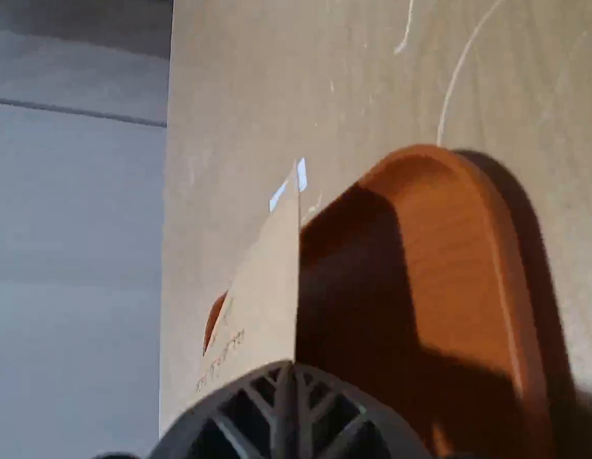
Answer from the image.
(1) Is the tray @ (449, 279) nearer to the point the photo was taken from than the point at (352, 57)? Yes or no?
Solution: Yes
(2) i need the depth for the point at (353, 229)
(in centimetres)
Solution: About 17.1 cm
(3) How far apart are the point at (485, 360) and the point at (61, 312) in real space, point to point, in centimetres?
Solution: About 158.1 cm
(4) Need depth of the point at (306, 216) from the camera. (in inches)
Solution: About 8.6 in
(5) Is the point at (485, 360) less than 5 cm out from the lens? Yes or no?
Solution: No
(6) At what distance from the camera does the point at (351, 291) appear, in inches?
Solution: About 6.7 in
